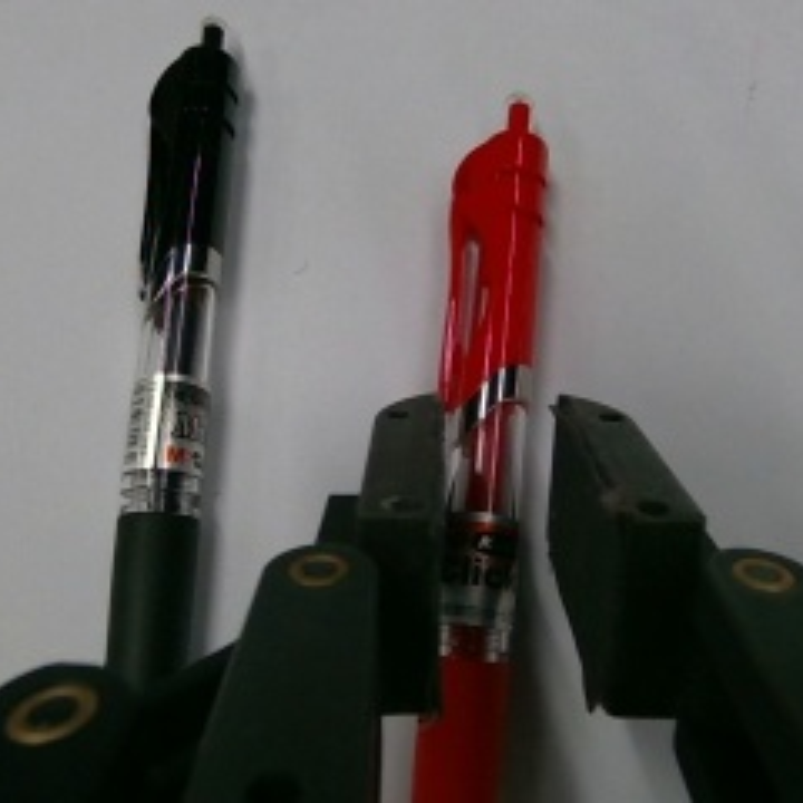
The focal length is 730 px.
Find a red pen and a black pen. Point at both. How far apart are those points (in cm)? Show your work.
Red pen: at (500, 175), depth ≈ 12.2 cm
Black pen: at (195, 92), depth ≈ 13.2 cm
Difference across the image ≈ 5.7 cm
Depth difference = 13.2 - 12.2 = 1.0 cm
Distance = √(difference across the image² + depth difference²) = √(5.7² + 1.0²) = 5.8 cm
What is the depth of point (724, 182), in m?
0.130
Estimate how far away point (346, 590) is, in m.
0.063
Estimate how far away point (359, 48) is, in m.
0.145
